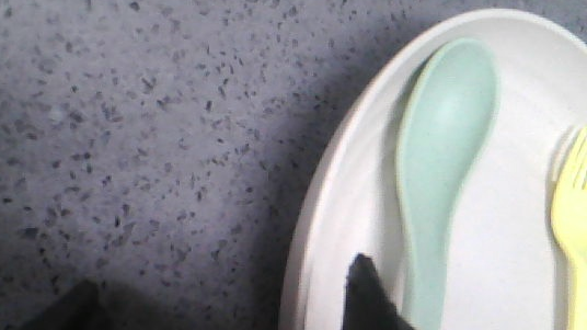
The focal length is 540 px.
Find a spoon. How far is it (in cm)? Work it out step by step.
Pixel: (439, 179)
Opposite edges: (406, 282), (468, 38)
Size in the image = sqrt((468 - 406)**2 + (282 - 38)**2) = 252 px
True size ~ 8.1 cm
Depth = focal length * true size / size in the image = 540 * 8.1 / 252 = 17.4 cm
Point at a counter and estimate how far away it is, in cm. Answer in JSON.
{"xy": [83, 136], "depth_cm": 13.5}
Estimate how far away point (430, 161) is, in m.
0.176
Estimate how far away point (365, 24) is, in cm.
19.3
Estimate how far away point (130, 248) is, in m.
0.138
